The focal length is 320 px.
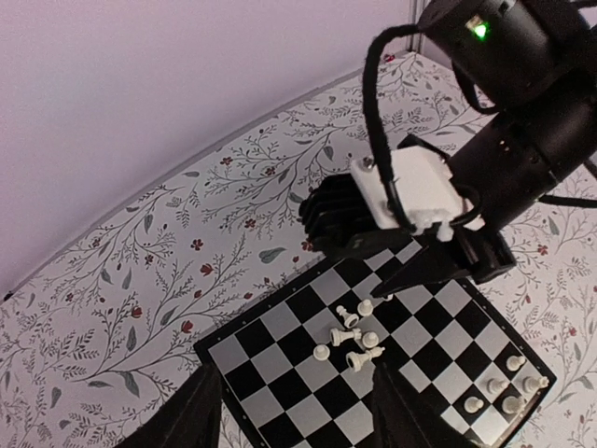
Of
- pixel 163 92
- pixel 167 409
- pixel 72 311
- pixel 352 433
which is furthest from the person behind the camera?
pixel 163 92

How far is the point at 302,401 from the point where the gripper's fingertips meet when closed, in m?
0.208

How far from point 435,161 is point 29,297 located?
563 millimetres

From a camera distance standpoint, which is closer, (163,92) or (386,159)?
(386,159)

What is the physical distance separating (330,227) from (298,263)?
9.29 inches

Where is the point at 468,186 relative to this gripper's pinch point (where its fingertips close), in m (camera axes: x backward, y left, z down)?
(-0.068, -0.097, -0.071)

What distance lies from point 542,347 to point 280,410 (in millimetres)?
297

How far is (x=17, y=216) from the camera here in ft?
1.158

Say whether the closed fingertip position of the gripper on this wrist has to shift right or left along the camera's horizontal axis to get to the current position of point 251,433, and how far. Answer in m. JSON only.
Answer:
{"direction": "left", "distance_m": 0.042}

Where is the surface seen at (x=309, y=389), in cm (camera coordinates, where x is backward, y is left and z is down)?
(-27.1, -1.3, 16.0)

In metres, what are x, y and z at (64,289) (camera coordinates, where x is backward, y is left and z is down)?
(-0.375, 0.338, 0.103)

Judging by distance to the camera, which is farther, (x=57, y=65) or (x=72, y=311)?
(x=72, y=311)

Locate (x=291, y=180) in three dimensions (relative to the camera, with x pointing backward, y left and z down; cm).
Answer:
(-43.7, 0.6, -5.3)

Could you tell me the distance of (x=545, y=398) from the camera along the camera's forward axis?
235 millimetres

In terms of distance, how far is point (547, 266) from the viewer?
319 mm

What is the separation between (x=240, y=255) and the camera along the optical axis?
0.380 meters

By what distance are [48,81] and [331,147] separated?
1.338 feet

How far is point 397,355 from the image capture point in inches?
10.98

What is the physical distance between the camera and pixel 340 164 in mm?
443

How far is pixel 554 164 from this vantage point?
0.130 meters

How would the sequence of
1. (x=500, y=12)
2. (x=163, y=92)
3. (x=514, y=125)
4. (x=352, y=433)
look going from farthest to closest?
(x=163, y=92) > (x=352, y=433) > (x=514, y=125) > (x=500, y=12)

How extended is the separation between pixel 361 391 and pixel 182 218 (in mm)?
313

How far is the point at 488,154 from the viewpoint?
15.4cm

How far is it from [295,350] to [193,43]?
16.31 inches

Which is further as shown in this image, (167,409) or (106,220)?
(106,220)

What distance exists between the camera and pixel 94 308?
1.164 feet

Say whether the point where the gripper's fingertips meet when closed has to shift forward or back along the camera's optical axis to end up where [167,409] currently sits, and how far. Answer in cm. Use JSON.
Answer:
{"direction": "back", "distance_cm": 2.8}
